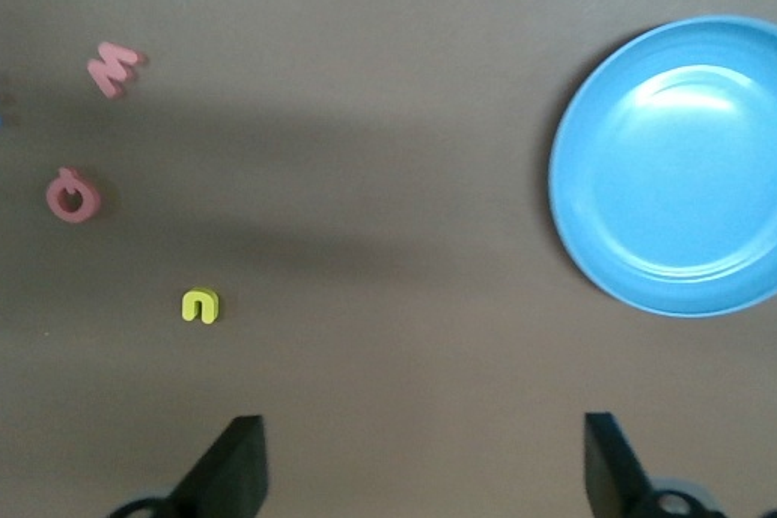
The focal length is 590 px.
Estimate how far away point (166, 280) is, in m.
0.421
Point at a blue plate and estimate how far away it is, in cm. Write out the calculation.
Position in the image: (706, 157)
Edge pixels: (705, 17), (705, 315)
Apparent size = 315 - 17 = 298 px
True size ≈ 19.7 cm
Distance = focal length * true size / apparent size = 590 * 19.7 / 298 = 39.0 cm
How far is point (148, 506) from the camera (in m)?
0.107
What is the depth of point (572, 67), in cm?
38.3
